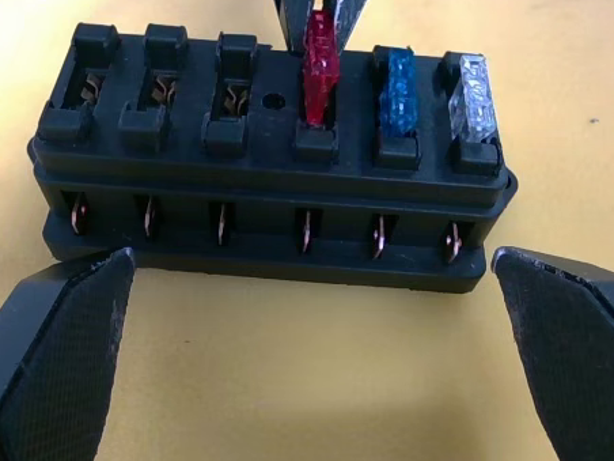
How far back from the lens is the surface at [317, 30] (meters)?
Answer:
0.100
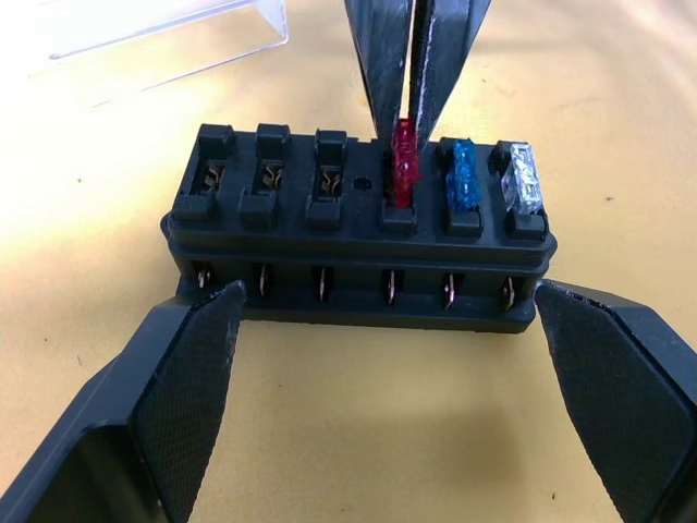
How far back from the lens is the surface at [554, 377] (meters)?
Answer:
0.110
